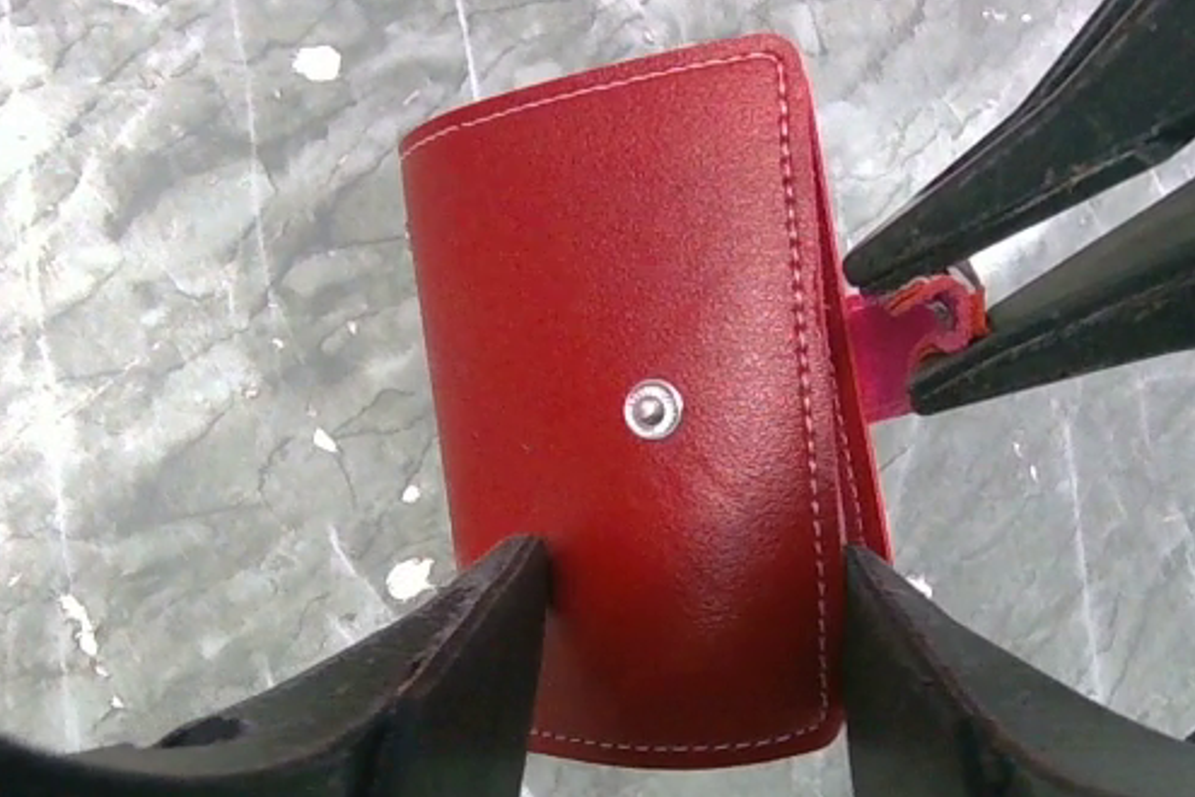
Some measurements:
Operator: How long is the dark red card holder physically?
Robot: It measures roughly 10.0 cm.
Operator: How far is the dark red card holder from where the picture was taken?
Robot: Around 13.3 cm.
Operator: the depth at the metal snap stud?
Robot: About 13.3 cm from the camera.
